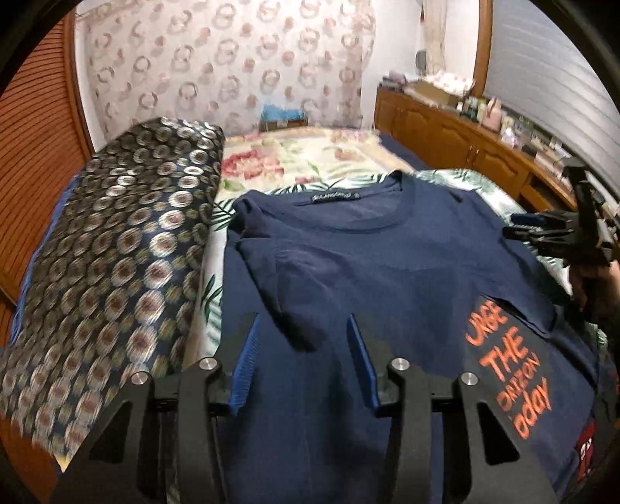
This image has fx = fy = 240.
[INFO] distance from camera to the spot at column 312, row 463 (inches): 3.9
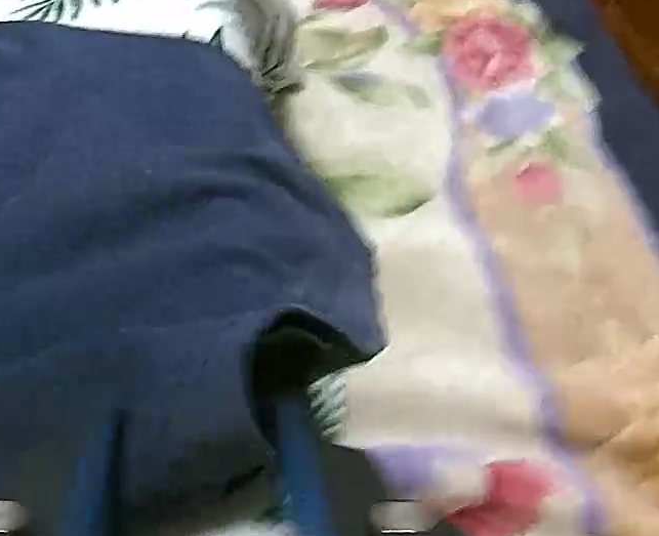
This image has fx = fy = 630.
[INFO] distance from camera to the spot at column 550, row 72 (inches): 24.3
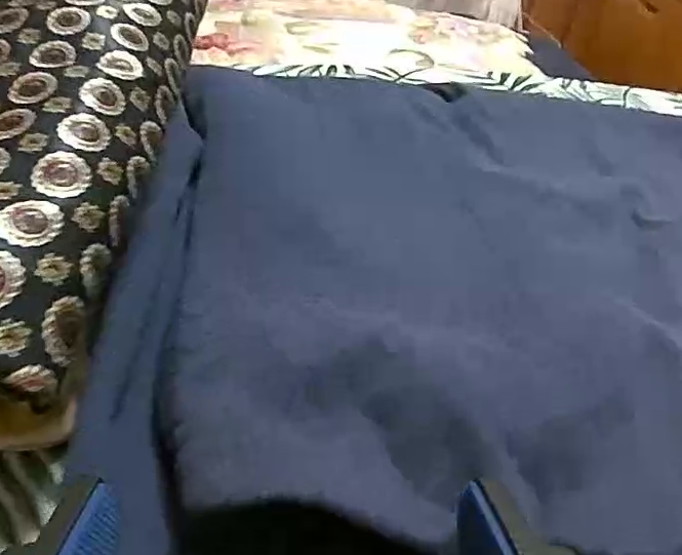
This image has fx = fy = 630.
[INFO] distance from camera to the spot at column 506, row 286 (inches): 8.9
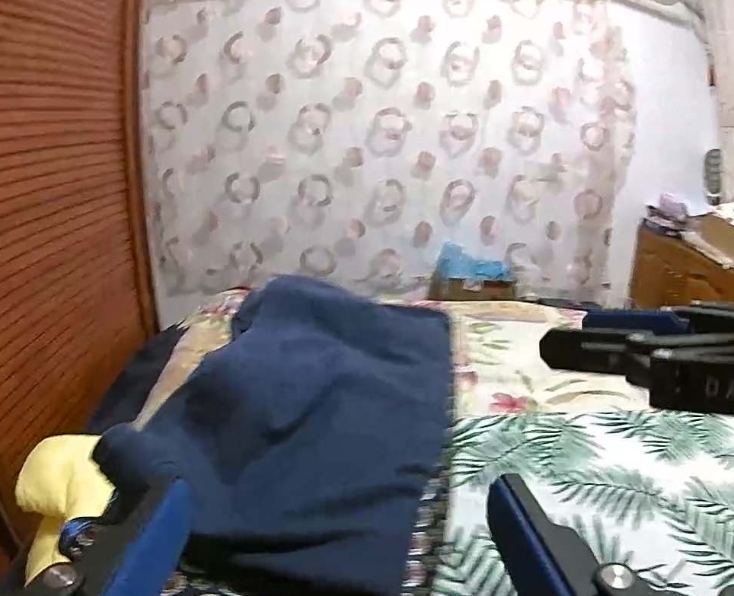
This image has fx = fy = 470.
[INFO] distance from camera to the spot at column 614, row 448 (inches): 15.0
